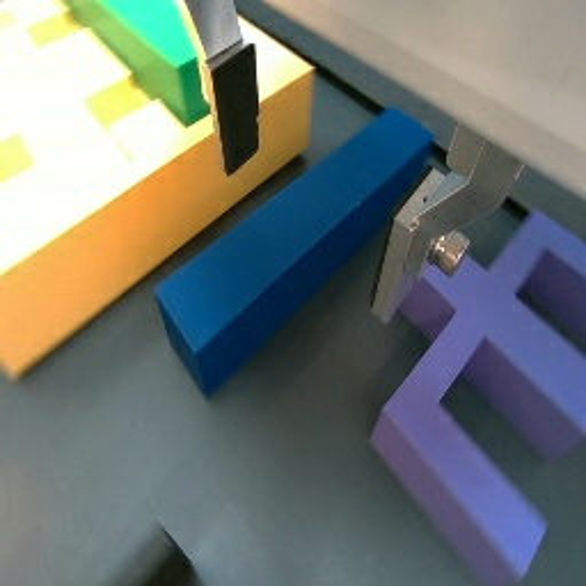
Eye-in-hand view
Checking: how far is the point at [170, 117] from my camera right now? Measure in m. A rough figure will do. It's 0.22 m away.
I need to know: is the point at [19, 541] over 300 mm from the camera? No.
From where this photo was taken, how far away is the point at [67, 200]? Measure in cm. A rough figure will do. 18 cm or so.
